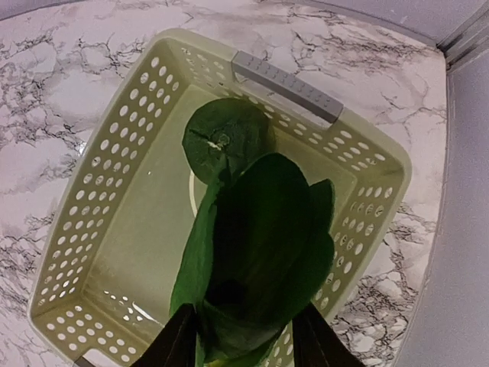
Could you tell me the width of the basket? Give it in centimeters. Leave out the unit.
1.6
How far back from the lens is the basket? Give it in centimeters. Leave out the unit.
16.1
